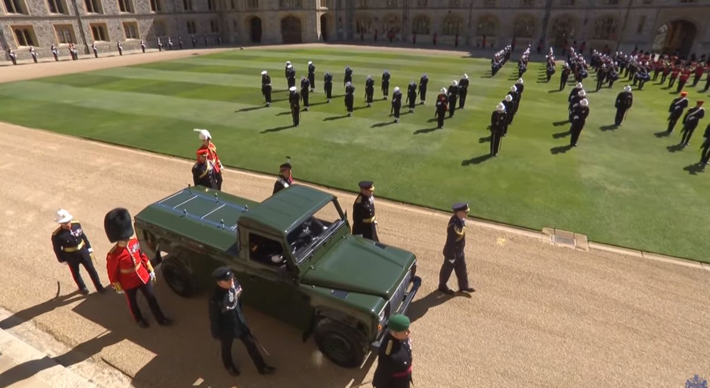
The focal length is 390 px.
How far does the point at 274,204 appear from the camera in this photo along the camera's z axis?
5734 millimetres

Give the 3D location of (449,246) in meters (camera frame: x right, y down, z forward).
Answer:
(1.61, 0.88, 6.52)

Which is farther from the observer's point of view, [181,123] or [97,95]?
[97,95]

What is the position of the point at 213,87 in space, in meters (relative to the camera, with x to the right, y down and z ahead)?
(-8.37, -6.26, 22.77)

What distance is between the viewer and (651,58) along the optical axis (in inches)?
1185

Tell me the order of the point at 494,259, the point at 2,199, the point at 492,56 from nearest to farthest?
the point at 494,259 < the point at 2,199 < the point at 492,56

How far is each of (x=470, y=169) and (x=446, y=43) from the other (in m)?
39.6

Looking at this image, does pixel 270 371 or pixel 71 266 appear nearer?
pixel 270 371

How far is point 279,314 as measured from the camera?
5.68 m

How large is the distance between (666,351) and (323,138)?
11.4 metres

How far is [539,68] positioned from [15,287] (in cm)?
3369

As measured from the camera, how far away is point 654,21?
120ft

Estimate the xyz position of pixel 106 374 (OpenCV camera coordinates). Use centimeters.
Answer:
(-338, 245, 524)

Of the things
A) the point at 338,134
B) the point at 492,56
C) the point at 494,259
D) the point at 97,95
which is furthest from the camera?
the point at 492,56

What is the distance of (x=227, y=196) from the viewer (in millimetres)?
7305

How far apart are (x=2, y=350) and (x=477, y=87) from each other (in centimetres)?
2313

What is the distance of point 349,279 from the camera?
17.3 feet

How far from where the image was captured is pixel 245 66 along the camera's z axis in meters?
30.5

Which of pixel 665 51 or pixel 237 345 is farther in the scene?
pixel 665 51

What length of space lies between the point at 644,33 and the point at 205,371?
47.5 metres

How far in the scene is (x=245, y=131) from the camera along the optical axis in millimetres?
15156

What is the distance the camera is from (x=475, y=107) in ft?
61.9

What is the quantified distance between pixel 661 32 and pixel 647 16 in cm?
2249
